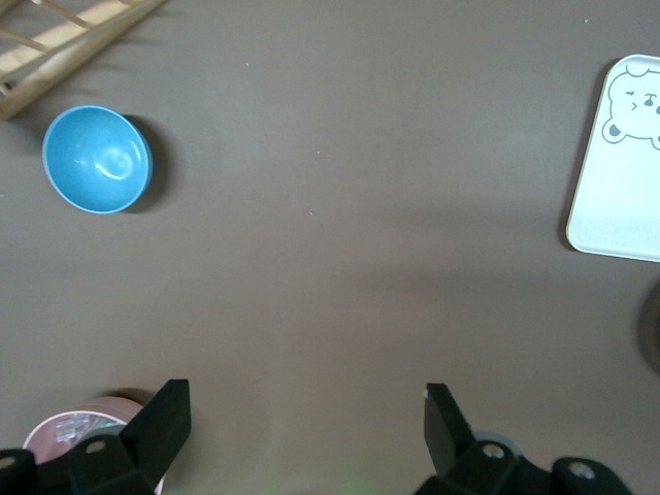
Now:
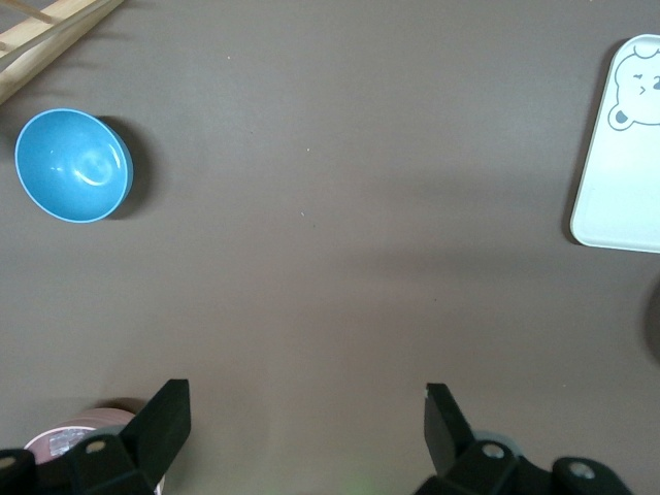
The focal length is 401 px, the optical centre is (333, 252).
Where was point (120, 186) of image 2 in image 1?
[139, 181]
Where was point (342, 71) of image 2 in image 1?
[353, 80]
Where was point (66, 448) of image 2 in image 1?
[72, 434]
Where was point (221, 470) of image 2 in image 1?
[221, 465]
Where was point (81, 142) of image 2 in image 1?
[105, 138]
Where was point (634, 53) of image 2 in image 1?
[626, 71]
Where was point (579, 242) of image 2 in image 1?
[574, 249]
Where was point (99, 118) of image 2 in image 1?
[124, 116]
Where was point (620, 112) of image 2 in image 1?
[613, 126]
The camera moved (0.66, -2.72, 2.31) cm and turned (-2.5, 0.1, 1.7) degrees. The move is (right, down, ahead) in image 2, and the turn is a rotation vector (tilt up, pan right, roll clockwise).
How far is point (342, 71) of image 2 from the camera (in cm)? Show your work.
In image 1: (353, 80)
Lens distortion: small
Corrected for the turn = (353, 80) rotated by (2.5, -0.1, -1.7) degrees = (347, 58)
Shift in y = 58 - 71 = -13 px
Pixels from centre = 58 - 252 = -194 px
Depth = (focal length × move down - pixels from centre × move ahead) / shift = (401 × (-2.72) - (-194) × 2.31) / (-13) = (-1090.72 - (-448.14)) / (-13) = -642.58 / (-13) = 49.4 cm
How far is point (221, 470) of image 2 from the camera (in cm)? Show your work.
In image 1: (221, 465)
Lens distortion: small
Corrected for the turn = (221, 465) rotated by (2.5, -0.1, -1.7) degrees = (229, 446)
Shift in y = 446 - 470 = -24 px
Pixels from centre = 446 - 252 = 194 px
Depth = (focal length × move down - pixels from centre × move ahead) / shift = (401 × (-2.72) - 194 × 2.31) / (-24) = (-1090.72 - 448.14) / (-24) = -1538.86 / (-24) = 64.1 cm
